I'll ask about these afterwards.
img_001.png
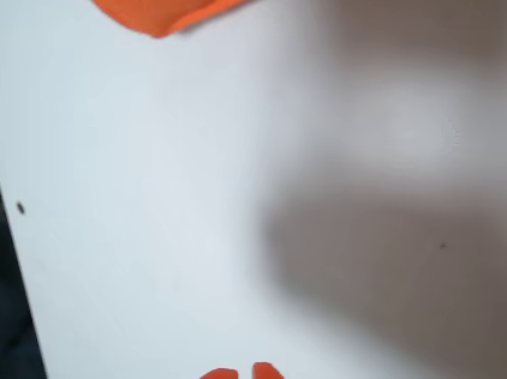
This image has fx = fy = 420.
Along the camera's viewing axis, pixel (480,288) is 4.9 in out.
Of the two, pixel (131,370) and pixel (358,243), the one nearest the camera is pixel (358,243).
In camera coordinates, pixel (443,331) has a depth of 5.4 in.
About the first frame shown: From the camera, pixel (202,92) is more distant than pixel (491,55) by 1.8 in.
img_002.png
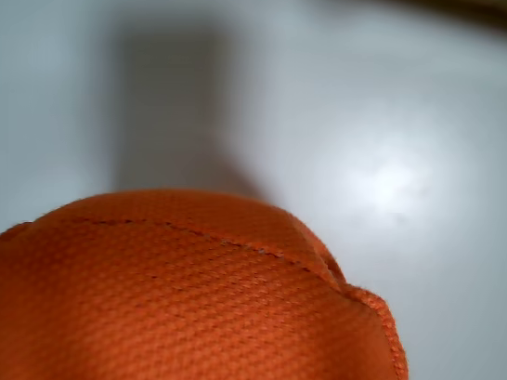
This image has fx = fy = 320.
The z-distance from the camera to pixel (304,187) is 5.4 in.
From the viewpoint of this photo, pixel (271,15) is 4.9 in away.
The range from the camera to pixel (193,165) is 5.5 in.
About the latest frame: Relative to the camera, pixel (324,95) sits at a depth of 5.0 in.
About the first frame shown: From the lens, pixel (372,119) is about 4.7 in away.
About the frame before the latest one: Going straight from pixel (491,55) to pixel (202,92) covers 3.4 in.
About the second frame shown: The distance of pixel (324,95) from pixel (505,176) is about 3.1 in.
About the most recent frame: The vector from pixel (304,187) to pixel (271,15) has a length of 2.6 in.
